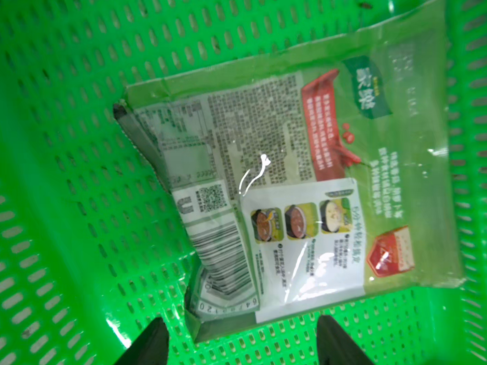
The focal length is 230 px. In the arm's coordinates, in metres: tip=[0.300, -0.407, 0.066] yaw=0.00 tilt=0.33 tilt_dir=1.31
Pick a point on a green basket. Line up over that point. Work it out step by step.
Green basket: at (56, 253)
Spot straight below the gripper: (240, 309)
Error right in the image ≈ -0.094 m
Error up in the image ≈ 0.021 m
Image right, in the arm's axes = (cos(yaw), sin(yaw)) = (cos(0.00), sin(0.00)) = (1.000, 0.000)
Image up, in the arm's axes = (-sin(yaw), cos(yaw)) = (0.000, 1.000)
Move = error right * image right + error up * image up = -0.094 * (1.000, 0.000) + 0.021 * (0.000, 1.000) = (-0.094, 0.021) m
Goal = tip + move = (0.300, -0.407) + (-0.094, 0.021) = (0.206, -0.386) m
Length of the move = sqrt((-0.094)^2 + 0.021^2) = 0.096 m
Lined up to begin with (within 0.02 m)? 0.096 >= 0.02, so no
